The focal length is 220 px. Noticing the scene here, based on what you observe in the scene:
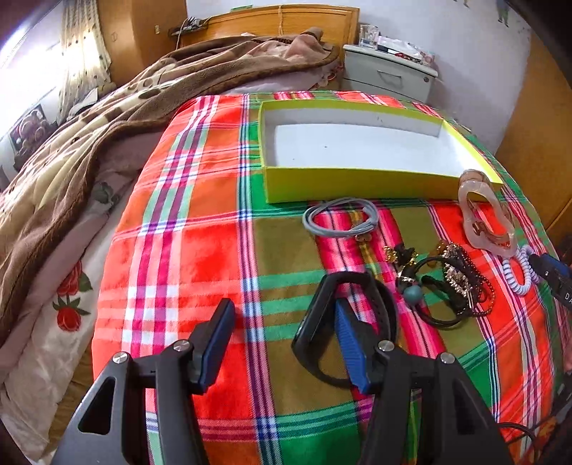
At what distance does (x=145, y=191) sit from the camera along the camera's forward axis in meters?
0.181

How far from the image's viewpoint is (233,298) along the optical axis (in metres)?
0.125

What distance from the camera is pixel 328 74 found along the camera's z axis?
28.01 inches

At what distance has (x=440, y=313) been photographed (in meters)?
0.115

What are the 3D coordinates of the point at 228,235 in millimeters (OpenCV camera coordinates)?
(-37, -7, 149)

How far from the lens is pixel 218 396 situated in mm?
93

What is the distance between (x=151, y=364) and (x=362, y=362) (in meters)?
0.081

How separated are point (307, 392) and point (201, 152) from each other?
236 mm

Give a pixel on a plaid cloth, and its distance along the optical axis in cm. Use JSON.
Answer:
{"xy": [200, 228], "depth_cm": 15.2}

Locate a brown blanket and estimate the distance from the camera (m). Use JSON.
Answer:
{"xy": [118, 118], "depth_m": 0.368}

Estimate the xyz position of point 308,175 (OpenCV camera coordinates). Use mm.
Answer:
(18, -49, 147)

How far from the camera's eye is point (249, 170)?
192mm

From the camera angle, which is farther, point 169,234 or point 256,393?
point 169,234

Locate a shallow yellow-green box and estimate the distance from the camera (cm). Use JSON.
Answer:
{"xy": [357, 186], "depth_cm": 15.8}

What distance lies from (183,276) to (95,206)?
307mm

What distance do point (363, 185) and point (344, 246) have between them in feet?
0.170

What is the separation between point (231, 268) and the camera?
0.446 feet

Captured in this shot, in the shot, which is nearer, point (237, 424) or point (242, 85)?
point (237, 424)

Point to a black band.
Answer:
[314,322]

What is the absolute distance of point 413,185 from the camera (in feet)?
0.519

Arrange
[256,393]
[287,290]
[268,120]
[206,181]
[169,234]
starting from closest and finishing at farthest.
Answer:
[256,393] → [287,290] → [169,234] → [206,181] → [268,120]
